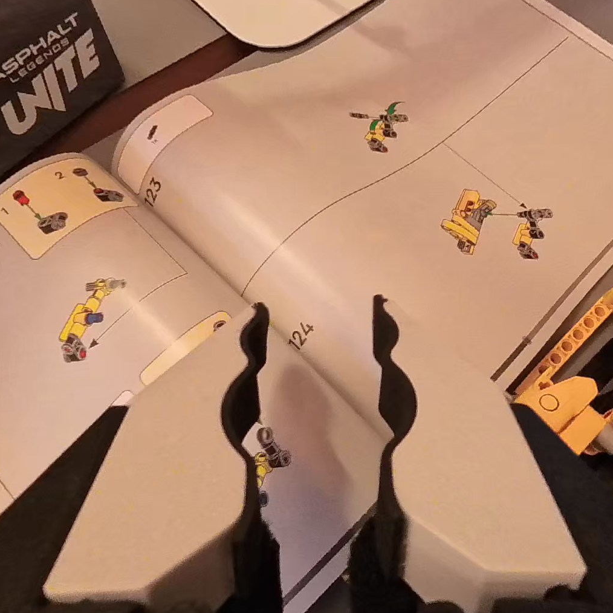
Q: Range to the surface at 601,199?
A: Depth: 24.1cm.
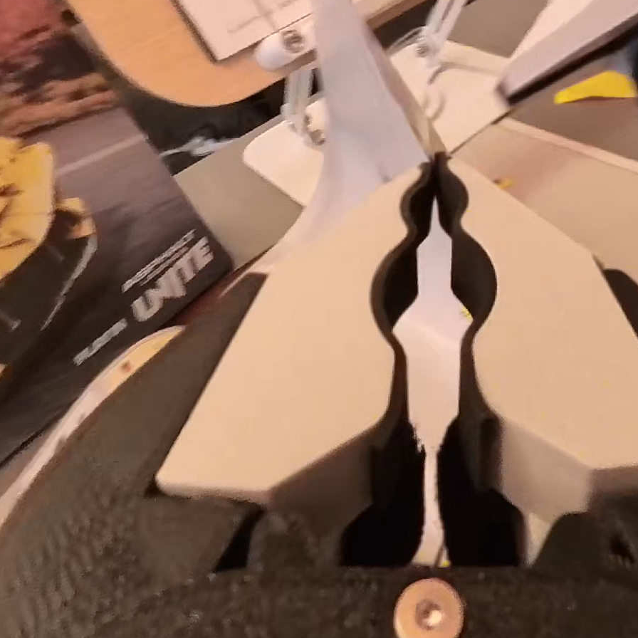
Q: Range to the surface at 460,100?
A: Depth: 43.1cm.
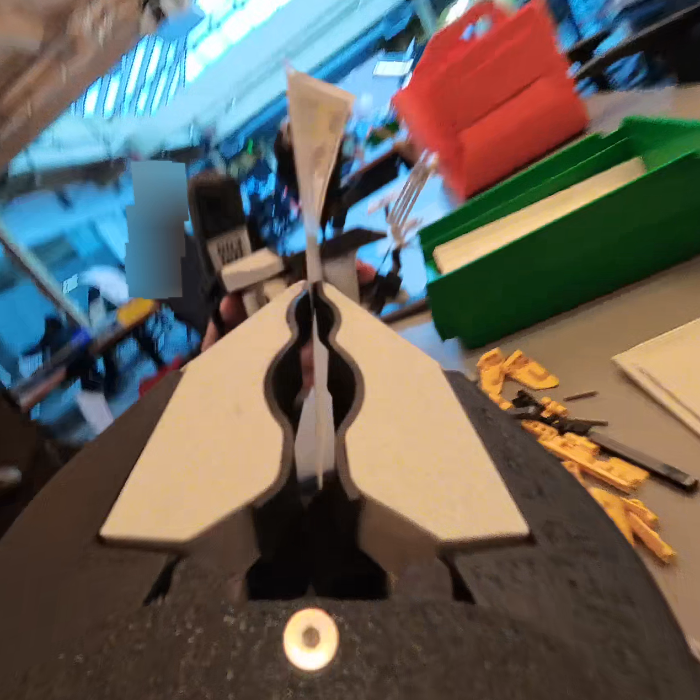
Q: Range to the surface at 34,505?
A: Depth: 6.6cm.
